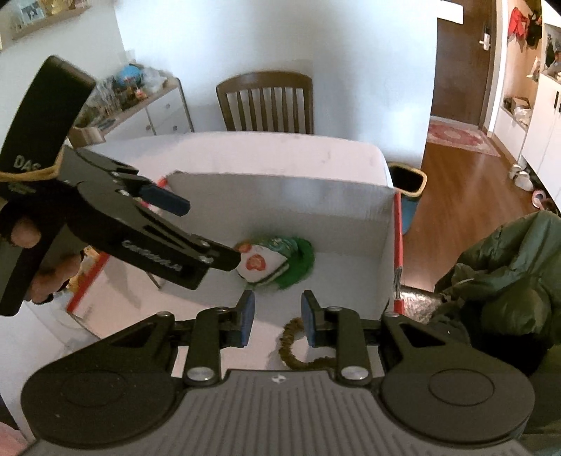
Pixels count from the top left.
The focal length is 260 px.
distance camera to the point at 281,279: 28.2 centimeters
estimated 3D distance, the point at 281,279 to the point at 491,209: 174.3 centimeters
nearer of the point at 268,136 and the point at 482,183: the point at 268,136
